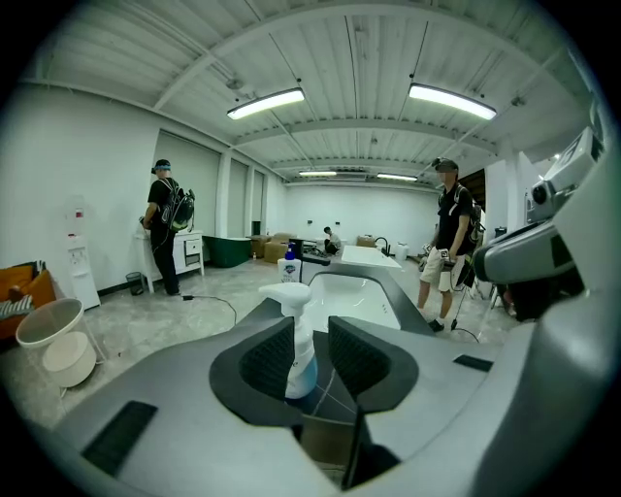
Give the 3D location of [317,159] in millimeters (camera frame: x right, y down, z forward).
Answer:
(248, -2774, 4223)

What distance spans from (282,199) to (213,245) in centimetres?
350.3

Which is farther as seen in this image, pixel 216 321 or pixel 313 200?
pixel 313 200

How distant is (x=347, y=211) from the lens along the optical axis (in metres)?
5.241

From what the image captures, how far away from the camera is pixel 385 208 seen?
498.1 cm

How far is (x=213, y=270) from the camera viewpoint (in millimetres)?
2757

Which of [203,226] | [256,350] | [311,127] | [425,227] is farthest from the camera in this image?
[425,227]

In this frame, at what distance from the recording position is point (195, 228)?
2.744 metres

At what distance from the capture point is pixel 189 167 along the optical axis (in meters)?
2.334

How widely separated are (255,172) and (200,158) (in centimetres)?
205.0

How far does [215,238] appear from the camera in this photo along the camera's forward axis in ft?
8.784

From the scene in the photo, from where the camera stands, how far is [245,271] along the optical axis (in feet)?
9.527

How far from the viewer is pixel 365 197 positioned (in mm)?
5088

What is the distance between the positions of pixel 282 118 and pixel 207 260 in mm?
3400

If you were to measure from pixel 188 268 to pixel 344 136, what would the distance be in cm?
422.5

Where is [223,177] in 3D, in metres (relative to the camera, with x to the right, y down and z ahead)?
(-2.140, -1.744, 3.128)

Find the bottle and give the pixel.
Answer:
(300, 361)

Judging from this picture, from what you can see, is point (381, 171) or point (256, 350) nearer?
point (256, 350)
